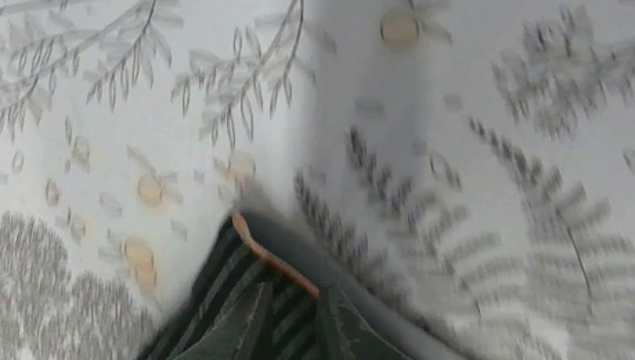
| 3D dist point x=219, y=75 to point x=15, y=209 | 0.100 metres |
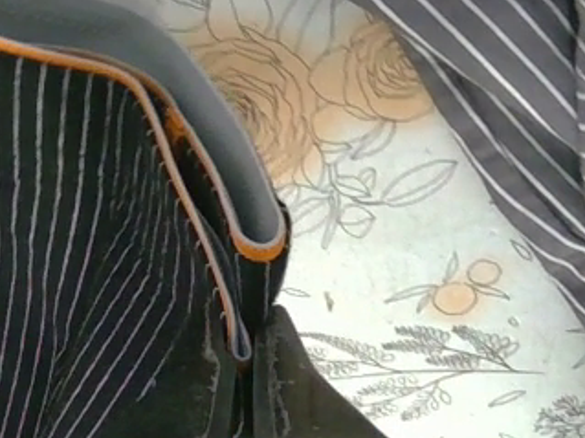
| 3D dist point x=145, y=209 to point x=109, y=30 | 0.041 metres |
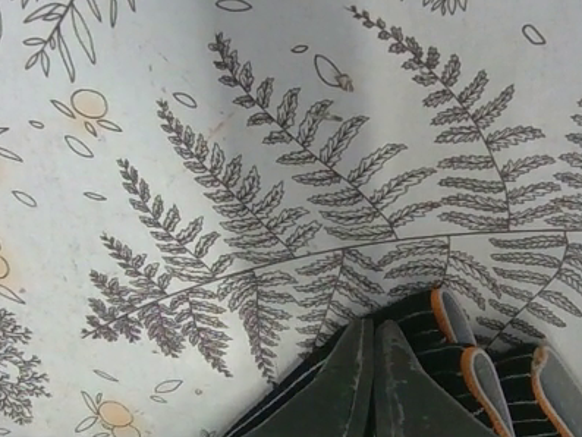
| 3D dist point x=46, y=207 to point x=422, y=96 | 0.094 metres |
